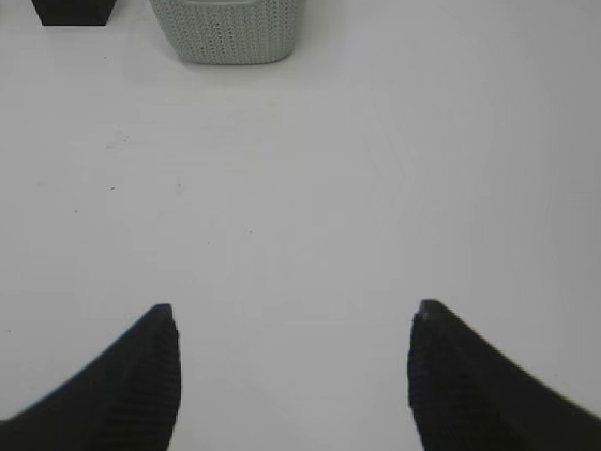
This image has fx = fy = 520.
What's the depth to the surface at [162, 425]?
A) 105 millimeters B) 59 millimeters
A) 105 millimeters

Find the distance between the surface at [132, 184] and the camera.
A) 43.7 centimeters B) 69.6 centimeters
A) 43.7 centimeters

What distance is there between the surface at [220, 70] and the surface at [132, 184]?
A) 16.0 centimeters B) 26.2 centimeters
A) 16.0 centimeters

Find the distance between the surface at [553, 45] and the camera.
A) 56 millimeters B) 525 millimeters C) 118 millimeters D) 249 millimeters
B) 525 millimeters

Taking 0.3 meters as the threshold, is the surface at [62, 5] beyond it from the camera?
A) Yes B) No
A) Yes

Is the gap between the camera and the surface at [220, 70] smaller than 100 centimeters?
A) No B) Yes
B) Yes

